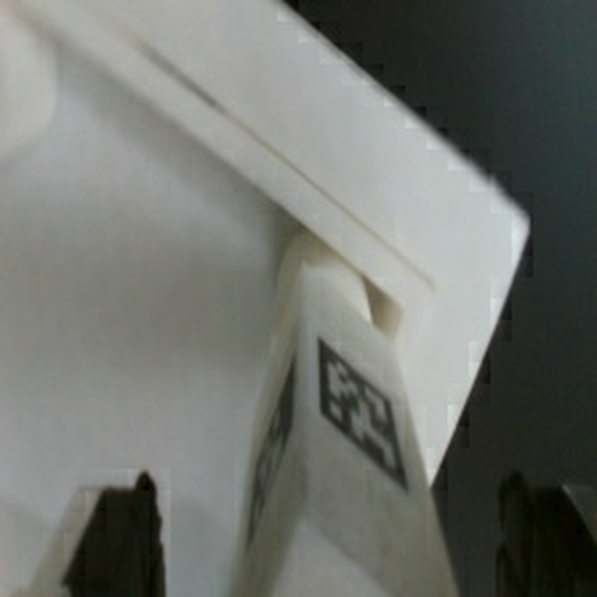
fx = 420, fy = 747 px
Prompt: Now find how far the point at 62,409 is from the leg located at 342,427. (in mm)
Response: Roughly 136 mm.

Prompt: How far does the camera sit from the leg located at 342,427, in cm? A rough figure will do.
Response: I'd say 8 cm.

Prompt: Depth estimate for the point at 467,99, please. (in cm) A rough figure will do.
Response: It's 14 cm away.

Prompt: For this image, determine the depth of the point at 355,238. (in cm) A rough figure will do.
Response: 12 cm.

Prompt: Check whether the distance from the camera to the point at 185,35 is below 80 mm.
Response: no

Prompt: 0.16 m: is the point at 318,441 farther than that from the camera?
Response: no

